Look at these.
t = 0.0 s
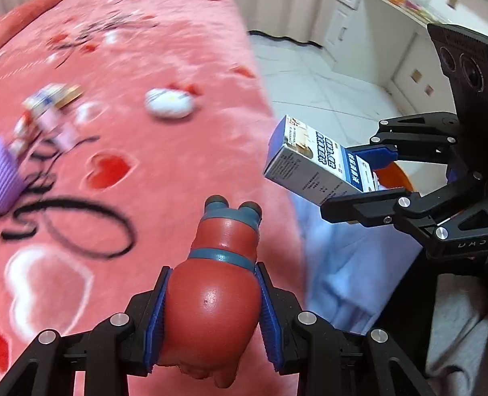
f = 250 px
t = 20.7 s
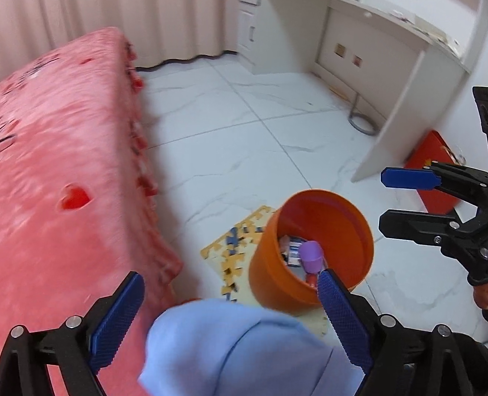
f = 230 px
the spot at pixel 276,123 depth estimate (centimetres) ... 115.0
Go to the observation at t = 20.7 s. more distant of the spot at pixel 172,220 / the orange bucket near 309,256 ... spot at pixel 172,220
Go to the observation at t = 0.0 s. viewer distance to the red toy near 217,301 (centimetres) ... 8.2
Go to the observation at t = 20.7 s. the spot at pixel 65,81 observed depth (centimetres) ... 42.4
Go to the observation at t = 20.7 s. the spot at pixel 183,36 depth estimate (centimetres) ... 135.7
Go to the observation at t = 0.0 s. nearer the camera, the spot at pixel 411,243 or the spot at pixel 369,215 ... spot at pixel 369,215
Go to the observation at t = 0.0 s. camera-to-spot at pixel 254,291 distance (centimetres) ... 9.1
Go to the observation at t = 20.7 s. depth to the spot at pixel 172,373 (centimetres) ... 14.8
